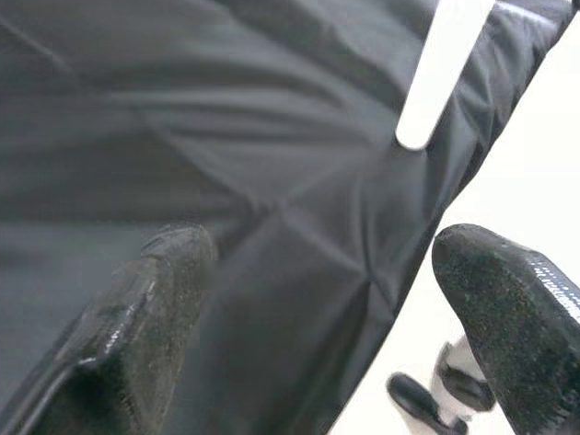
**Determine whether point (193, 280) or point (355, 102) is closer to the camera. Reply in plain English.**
Pretty sure it's point (193, 280).

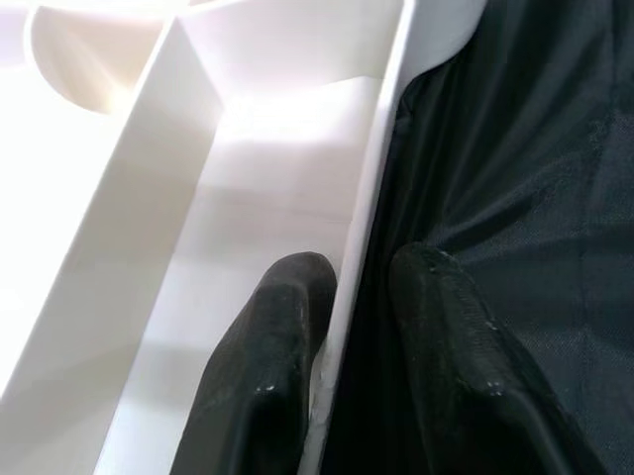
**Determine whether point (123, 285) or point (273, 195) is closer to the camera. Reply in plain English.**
Pretty sure it's point (123, 285).

